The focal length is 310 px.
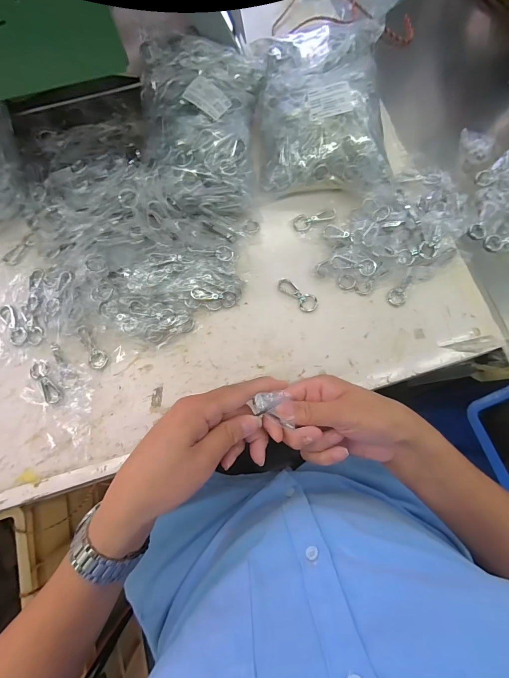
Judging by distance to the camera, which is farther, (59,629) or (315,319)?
(315,319)

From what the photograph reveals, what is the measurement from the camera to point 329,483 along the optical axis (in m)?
0.38

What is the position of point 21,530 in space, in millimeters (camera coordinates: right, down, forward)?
(-444, 365, 598)

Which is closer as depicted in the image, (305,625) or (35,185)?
(305,625)

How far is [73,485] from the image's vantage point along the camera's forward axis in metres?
0.34

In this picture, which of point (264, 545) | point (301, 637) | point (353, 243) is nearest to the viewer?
point (301, 637)

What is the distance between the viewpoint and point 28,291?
0.39 meters

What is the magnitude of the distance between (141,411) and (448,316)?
39.7cm

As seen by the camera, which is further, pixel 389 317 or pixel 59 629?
pixel 389 317

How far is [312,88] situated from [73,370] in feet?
1.47

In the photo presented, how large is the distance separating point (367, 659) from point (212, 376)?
0.27m

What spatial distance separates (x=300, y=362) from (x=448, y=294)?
21.4cm

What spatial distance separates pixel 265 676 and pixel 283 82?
0.57 metres

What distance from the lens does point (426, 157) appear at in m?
0.84

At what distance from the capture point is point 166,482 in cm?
24.2

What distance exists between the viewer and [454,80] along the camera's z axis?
2.332 feet

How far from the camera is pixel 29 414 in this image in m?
0.36

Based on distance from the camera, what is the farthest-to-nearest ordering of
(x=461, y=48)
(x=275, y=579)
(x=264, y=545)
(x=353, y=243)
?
(x=461, y=48) > (x=353, y=243) > (x=264, y=545) > (x=275, y=579)

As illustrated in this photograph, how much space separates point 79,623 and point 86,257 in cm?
35.1

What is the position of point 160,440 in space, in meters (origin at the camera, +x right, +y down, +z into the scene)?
(-0.077, 0.083, 0.256)

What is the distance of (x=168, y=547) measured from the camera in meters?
0.40

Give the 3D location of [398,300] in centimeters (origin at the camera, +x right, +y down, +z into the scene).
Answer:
(18.6, -5.0, 40.4)

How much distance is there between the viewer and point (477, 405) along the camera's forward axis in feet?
1.95
